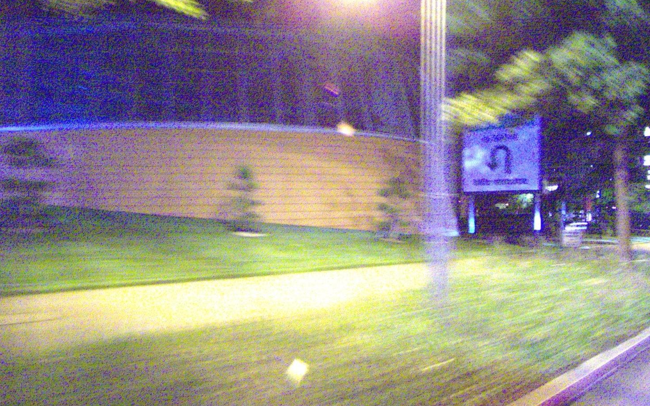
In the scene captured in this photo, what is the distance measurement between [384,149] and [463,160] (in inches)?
199

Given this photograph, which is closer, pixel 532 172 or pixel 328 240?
pixel 328 240

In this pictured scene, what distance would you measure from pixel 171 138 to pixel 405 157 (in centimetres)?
1091

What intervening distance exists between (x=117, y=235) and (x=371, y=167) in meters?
11.9

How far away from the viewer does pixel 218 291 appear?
715 centimetres

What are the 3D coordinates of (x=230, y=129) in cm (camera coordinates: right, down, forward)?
(-385, -288, 1797)

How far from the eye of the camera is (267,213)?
17.6 m

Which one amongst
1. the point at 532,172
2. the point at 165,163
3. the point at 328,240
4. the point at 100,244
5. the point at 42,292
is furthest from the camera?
the point at 532,172

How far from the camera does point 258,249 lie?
1172 centimetres

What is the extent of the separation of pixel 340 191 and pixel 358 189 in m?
0.94

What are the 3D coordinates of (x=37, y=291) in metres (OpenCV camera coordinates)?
(-4.41, 1.31, 6.55)

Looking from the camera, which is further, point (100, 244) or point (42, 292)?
point (100, 244)

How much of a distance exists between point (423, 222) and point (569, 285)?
14.6 metres

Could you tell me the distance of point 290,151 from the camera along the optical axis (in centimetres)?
1858

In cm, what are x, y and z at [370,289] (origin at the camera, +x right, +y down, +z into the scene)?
(76, 141, 744)

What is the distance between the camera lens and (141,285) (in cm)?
745

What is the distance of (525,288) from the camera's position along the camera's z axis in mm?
5934

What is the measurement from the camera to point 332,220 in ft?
60.9

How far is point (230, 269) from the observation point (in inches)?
364

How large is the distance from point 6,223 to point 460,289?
38.2ft

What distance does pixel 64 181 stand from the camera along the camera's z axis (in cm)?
1674

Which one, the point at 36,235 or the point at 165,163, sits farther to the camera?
the point at 165,163

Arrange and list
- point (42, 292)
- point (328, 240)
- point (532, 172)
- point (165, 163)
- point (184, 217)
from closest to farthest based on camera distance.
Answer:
1. point (42, 292)
2. point (328, 240)
3. point (184, 217)
4. point (165, 163)
5. point (532, 172)
